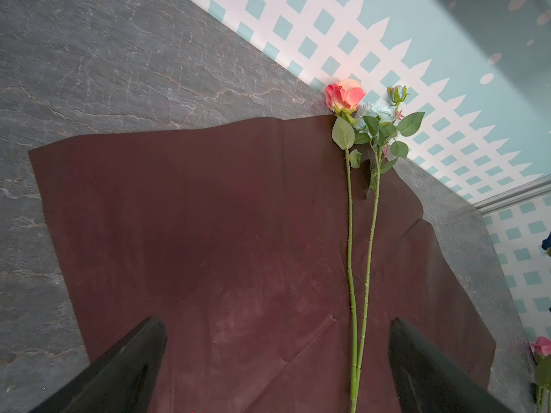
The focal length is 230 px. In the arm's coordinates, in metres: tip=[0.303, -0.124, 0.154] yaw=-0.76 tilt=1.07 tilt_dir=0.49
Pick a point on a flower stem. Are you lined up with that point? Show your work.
Flower stem: pixel (350, 241)
Where the gripper would land if it went straight down: (188, 338)
Error right in the picture: about 0.216 m
Error up in the picture: about 0.120 m
Picture right, in the arm's axes = (cos(yaw), sin(yaw)) = (cos(-0.76), sin(-0.76)) = (0.725, -0.689)
Picture up, in the arm's axes = (-sin(yaw), cos(yaw)) = (0.689, 0.725)
Move = error right * picture right + error up * picture up = 0.216 * (0.725, -0.689) + 0.120 * (0.689, 0.725) = (0.239, -0.062) m
New position = tip + move = (0.303, -0.124) + (0.239, -0.062) = (0.542, -0.186) m
Length of the move = sqrt(0.239^2 + (-0.062)^2) = 0.247 m
Lined up (within 0.02 m)? 0.247 >= 0.02, so no
